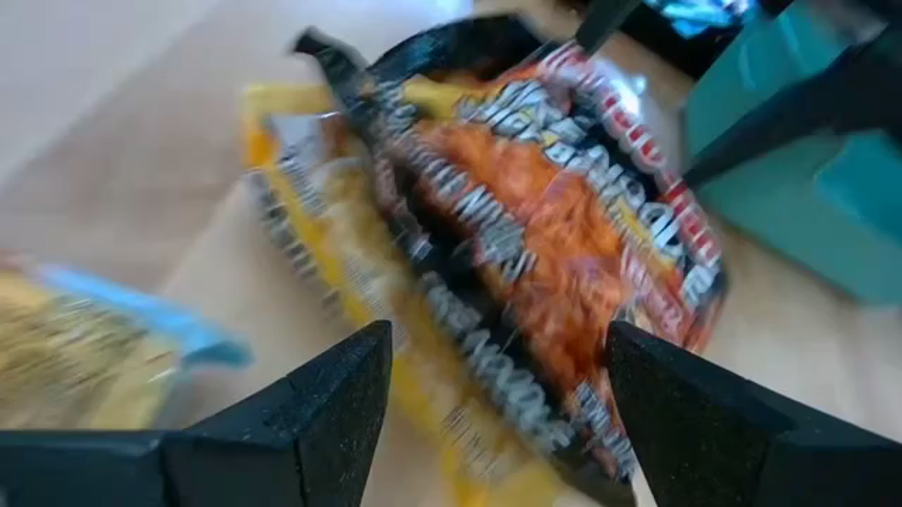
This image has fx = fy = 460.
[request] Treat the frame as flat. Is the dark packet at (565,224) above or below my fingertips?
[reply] above
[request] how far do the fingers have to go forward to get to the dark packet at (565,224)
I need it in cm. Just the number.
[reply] 2.5
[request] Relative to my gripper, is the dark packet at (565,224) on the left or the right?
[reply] right
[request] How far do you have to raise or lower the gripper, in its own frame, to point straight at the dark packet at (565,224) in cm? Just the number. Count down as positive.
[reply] -2.1
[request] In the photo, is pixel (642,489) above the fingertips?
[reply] no
